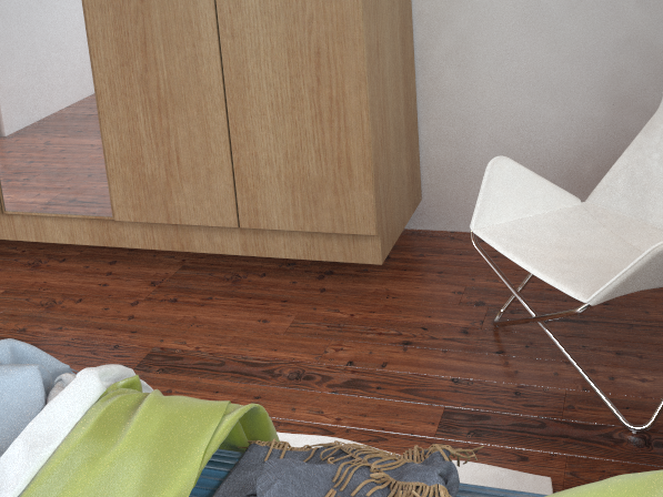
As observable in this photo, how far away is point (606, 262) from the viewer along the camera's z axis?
8.04 feet

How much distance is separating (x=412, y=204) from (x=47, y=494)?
1923 mm

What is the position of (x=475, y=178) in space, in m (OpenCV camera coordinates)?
(0.50, -0.24, 3.34)

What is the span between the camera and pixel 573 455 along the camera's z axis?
2234 millimetres

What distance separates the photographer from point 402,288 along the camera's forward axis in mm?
3052

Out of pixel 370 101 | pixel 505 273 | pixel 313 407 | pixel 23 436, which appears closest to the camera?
pixel 23 436

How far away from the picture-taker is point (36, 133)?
123 inches

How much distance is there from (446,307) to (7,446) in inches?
57.8

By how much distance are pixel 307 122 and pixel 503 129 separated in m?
0.79

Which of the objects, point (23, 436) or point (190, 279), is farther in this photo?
point (190, 279)

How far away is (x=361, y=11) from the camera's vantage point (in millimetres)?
2610

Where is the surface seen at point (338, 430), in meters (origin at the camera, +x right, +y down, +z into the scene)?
(0.01, 0.43, 2.38)

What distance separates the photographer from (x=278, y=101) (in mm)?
2791

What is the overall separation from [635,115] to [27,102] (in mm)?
1956

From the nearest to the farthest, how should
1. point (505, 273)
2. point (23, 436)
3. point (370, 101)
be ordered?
point (23, 436) → point (370, 101) → point (505, 273)

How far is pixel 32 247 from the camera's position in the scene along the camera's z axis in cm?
358

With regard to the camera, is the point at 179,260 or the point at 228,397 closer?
the point at 228,397

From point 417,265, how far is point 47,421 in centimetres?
167

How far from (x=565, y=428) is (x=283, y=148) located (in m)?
1.11

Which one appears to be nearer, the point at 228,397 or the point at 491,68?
the point at 228,397

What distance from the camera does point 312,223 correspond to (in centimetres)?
292

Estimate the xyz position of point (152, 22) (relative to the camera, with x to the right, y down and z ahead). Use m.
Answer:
(-0.53, -0.67, 2.81)

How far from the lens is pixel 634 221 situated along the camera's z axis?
2.67 m
